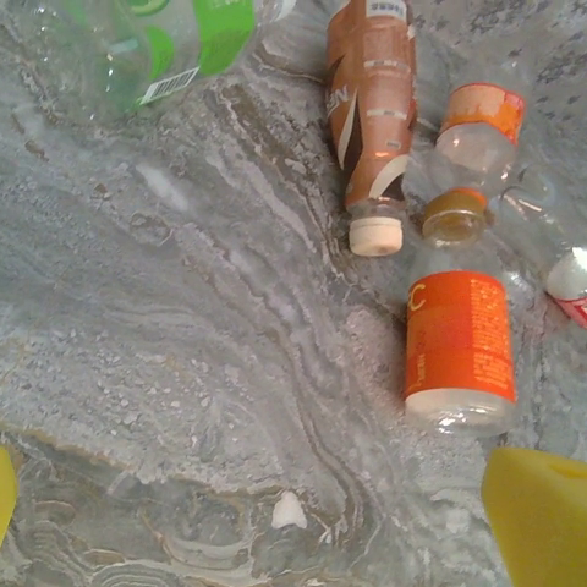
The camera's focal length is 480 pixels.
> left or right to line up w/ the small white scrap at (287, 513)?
My answer: right.
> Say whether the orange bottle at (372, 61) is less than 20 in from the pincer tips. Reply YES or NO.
YES
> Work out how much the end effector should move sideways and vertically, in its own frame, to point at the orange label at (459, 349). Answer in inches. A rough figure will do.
The gripper should go 5 in right and 3 in down.
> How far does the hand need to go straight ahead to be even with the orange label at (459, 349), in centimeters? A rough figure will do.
About 16 cm along the axis.
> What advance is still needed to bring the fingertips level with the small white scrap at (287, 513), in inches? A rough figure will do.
Still 4 in.
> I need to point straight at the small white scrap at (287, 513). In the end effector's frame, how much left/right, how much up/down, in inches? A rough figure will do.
Move 1 in right and 5 in down.
